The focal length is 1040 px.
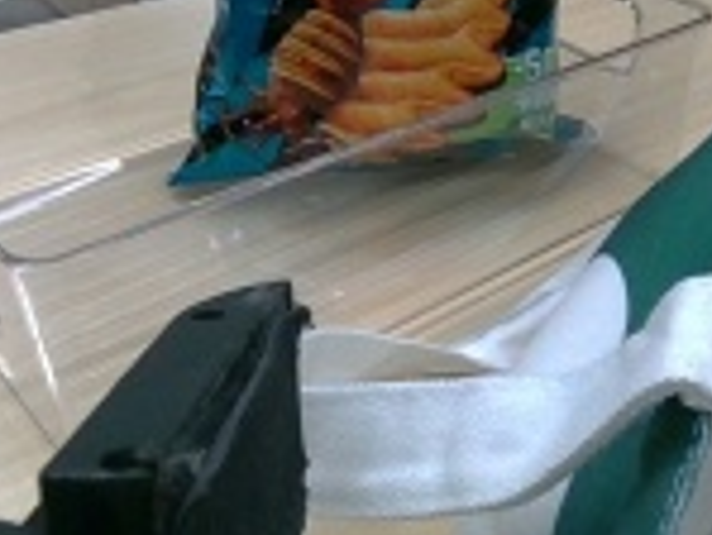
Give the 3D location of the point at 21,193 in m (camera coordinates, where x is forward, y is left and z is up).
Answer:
(0.413, 0.123, 0.028)

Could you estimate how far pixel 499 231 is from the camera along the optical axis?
0.39m

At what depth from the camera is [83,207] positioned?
40.7 centimetres

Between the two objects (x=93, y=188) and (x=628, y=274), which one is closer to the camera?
(x=628, y=274)

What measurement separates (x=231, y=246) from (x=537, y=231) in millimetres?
137

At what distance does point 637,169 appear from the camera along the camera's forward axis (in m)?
0.42

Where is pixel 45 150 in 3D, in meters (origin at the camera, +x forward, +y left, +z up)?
(0.434, 0.120, 0.046)

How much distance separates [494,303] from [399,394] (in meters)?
0.19

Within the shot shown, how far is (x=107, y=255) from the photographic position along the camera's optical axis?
264 mm

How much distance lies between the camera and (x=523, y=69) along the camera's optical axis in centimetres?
37.7

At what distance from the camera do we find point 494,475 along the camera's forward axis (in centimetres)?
16.3

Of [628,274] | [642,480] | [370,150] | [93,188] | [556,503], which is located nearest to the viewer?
[642,480]

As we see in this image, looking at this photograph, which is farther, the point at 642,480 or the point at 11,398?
the point at 11,398

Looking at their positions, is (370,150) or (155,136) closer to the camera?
(370,150)

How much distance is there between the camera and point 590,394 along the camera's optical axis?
161mm

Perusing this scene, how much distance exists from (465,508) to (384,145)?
0.17 meters

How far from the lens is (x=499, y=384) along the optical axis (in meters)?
0.17

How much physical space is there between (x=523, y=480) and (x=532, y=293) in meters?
0.21

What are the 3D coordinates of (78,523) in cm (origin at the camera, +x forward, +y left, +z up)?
(7.1, 1.8, -1.7)

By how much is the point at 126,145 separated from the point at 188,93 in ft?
0.14

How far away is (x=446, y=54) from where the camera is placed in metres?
0.36

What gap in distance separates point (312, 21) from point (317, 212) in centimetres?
7.3

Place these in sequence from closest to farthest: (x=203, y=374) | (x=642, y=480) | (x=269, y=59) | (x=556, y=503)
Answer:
(x=203, y=374) → (x=642, y=480) → (x=556, y=503) → (x=269, y=59)
